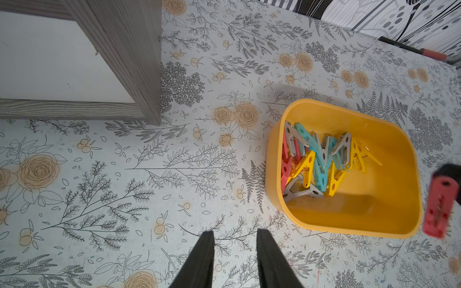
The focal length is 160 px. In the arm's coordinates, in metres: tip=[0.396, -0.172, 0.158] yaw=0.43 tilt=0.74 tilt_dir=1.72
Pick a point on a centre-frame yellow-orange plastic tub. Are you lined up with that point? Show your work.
Centre-frame yellow-orange plastic tub: at (375, 205)
Where the gripper would land, going straight down: (207, 206)
Error right in the image ≈ 0.305 m
Error up in the image ≈ -0.009 m
Image right, in the arm's axes = (cos(yaw), sin(yaw)) = (cos(0.43), sin(0.43)) = (0.909, 0.417)
Image up, in the arm's axes = (-sin(yaw), cos(yaw)) = (-0.417, 0.909)
Move = error right · image right + error up · image up = 0.305 · (0.909, 0.417) + (-0.009) · (-0.417, 0.909) = (0.281, 0.119) m
Goal = tip + move = (0.396, -0.172) + (0.281, 0.119) = (0.677, -0.053) m
Distance to move = √(0.281² + 0.119²) = 0.305 m
Lined up (within 0.02 m)? 0.305 ≥ 0.02, so no
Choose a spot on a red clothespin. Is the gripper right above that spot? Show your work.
Red clothespin: at (285, 165)
Where the gripper would land, going straight down: (207, 206)
Error right in the image ≈ 0.116 m
Error up in the image ≈ 0.054 m
Image right, in the arm's axes = (cos(yaw), sin(yaw)) = (cos(0.43), sin(0.43)) = (0.909, 0.417)
Image up, in the arm's axes = (-sin(yaw), cos(yaw)) = (-0.417, 0.909)
Move = error right · image right + error up · image up = 0.116 · (0.909, 0.417) + 0.054 · (-0.417, 0.909) = (0.083, 0.097) m
Goal = tip + move = (0.396, -0.172) + (0.083, 0.097) = (0.479, -0.075) m
Distance to move = √(0.083² + 0.097²) = 0.128 m
Lined up (within 0.02 m)? 0.128 ≥ 0.02, so no
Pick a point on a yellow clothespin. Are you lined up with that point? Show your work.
Yellow clothespin: at (335, 179)
Where the gripper would land, going straight down: (207, 206)
Error right in the image ≈ 0.214 m
Error up in the image ≈ 0.035 m
Image right, in the arm's axes = (cos(yaw), sin(yaw)) = (cos(0.43), sin(0.43)) = (0.909, 0.417)
Image up, in the arm's axes = (-sin(yaw), cos(yaw)) = (-0.417, 0.909)
Move = error right · image right + error up · image up = 0.214 · (0.909, 0.417) + 0.035 · (-0.417, 0.909) = (0.180, 0.121) m
Goal = tip + move = (0.396, -0.172) + (0.180, 0.121) = (0.576, -0.051) m
Distance to move = √(0.180² + 0.121²) = 0.217 m
Lined up (within 0.02 m)? 0.217 ≥ 0.02, so no
